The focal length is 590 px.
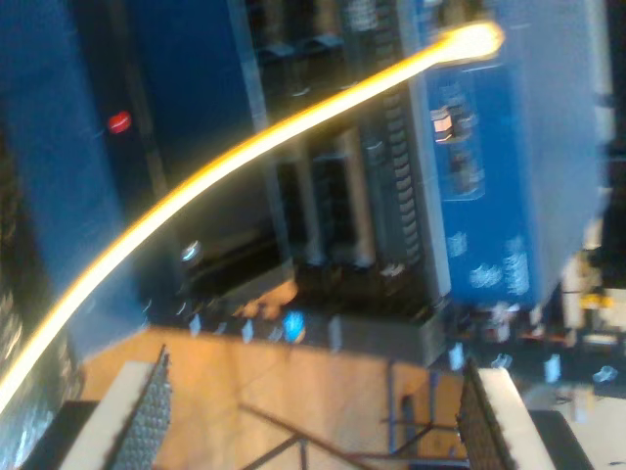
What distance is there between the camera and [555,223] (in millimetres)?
295

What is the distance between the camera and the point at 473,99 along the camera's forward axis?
0.855ft

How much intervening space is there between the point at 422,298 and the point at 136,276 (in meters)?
0.208

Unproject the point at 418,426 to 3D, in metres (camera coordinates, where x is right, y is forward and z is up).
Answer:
(0.392, 2.395, -0.773)

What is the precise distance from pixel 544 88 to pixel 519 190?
56 mm

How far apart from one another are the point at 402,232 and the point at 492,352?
7.3 centimetres

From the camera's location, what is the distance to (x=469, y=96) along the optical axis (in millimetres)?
261

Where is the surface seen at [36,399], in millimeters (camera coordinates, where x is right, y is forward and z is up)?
(-141, 298, -83)

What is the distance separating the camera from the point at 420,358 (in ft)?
0.924

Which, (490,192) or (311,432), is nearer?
(490,192)

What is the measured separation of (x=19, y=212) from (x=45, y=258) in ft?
0.087

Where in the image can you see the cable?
(225, 163)

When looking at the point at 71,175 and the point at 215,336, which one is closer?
the point at 71,175

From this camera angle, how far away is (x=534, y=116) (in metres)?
0.266

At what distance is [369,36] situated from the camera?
0.267 m

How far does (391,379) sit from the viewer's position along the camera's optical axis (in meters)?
2.228

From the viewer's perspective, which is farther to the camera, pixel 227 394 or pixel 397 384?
pixel 397 384

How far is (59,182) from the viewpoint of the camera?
36.2 cm
